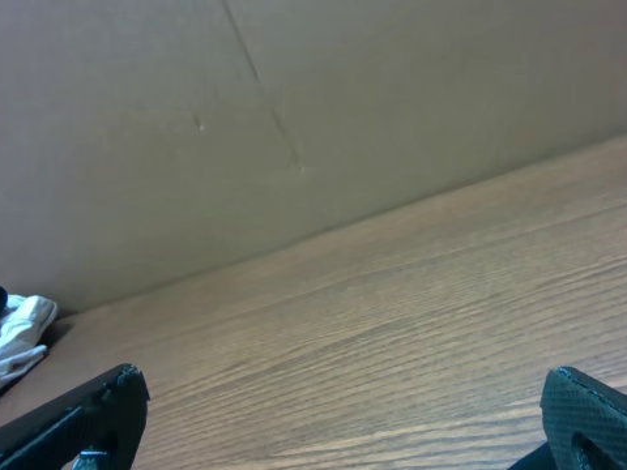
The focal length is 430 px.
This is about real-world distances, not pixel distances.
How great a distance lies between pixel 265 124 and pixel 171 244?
25.9 cm

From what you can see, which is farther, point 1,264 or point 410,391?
point 1,264

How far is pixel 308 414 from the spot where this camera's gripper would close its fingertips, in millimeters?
276

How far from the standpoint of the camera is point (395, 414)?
12.20 inches

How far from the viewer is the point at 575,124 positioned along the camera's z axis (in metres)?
0.55

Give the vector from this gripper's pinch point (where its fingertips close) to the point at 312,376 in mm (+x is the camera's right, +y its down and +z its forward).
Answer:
(-7, 94, 291)

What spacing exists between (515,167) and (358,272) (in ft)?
0.92

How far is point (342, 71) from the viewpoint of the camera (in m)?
0.53

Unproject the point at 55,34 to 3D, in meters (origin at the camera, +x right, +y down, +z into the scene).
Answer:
(-0.315, -0.246, 0.537)

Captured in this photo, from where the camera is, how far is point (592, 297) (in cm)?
32.4

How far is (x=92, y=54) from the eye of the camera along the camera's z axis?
21.46 inches

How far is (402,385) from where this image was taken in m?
0.33

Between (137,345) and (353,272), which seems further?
(137,345)

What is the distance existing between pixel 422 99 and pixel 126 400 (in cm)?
53.3

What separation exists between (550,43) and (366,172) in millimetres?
283

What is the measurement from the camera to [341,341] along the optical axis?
412mm

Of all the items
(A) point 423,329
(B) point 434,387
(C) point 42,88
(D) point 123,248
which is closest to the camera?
(B) point 434,387

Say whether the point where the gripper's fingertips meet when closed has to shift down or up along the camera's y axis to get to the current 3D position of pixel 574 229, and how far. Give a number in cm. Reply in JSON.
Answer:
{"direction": "up", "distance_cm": 4.0}

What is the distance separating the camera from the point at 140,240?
2.285 ft

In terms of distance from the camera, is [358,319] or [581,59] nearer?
[358,319]

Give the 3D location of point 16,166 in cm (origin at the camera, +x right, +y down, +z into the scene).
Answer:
(-42.9, -9.9, 64.1)

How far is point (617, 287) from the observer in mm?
321

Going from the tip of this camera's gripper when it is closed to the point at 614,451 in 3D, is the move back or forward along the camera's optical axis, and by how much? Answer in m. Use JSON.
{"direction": "back", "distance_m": 0.027}

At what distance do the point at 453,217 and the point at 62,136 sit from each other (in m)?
0.55

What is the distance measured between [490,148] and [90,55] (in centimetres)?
53.5

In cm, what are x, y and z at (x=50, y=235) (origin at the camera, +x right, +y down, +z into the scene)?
(-41.9, 0.1, 70.5)

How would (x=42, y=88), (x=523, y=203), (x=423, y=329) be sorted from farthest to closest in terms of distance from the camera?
(x=42, y=88), (x=523, y=203), (x=423, y=329)
